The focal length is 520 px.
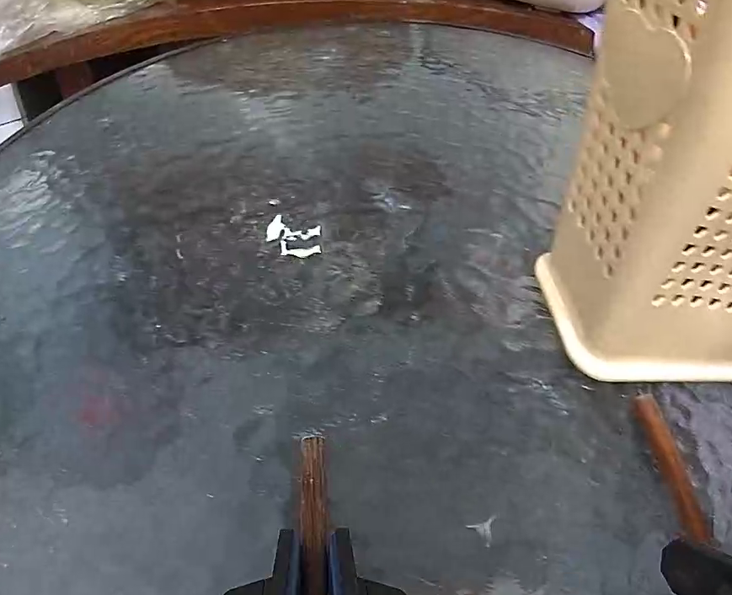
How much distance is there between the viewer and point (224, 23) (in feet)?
1.777

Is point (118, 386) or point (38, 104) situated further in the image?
point (38, 104)

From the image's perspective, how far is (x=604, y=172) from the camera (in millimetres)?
149

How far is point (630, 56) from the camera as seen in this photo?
12.4 centimetres

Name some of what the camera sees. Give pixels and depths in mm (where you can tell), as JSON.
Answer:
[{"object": "round glass table", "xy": [64, 366]}, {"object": "wooden counter", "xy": [234, 13], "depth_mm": 535}]

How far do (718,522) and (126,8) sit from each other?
2.432ft

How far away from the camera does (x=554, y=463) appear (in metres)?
0.143

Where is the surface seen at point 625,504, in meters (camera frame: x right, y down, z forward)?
(0.081, 0.058, 0.134)

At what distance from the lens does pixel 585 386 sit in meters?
0.165

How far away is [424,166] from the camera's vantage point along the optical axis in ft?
0.848

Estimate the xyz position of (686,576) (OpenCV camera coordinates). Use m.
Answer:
(0.082, 0.062, 0.096)

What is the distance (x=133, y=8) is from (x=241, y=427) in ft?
2.097

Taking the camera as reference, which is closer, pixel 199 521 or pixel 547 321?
pixel 199 521

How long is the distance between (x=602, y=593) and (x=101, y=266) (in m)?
0.213

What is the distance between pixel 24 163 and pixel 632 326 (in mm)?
326

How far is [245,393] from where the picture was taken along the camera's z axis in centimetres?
15.3

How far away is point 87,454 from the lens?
0.436 ft

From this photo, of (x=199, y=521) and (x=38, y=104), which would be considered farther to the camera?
(x=38, y=104)
